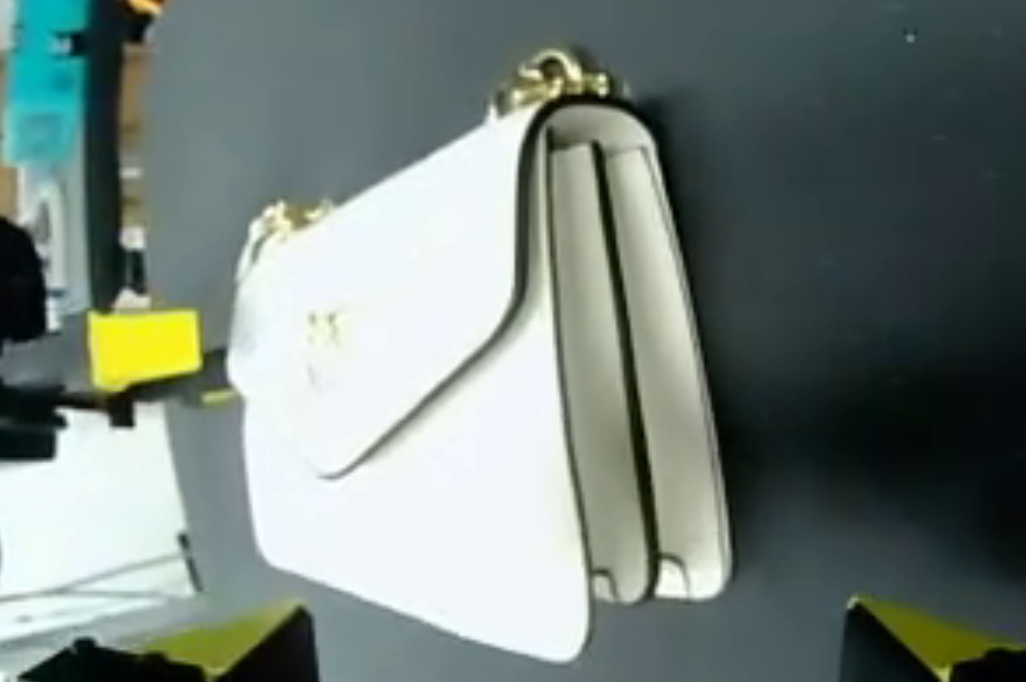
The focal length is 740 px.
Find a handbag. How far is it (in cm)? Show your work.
Pixel: (470, 382)
Edge pixels: (429, 157), (515, 653)
Size in pixels = sqrt((515 - 429)**2 + (653 - 157)**2) = 503 px
True size ~ 13.1 cm
Distance from the camera = focal length * true size / size in pixels = 740 * 13.1 / 503 = 19.3 cm
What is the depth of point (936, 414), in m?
0.15
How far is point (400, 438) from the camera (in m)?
0.20
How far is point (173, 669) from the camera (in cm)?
7.8
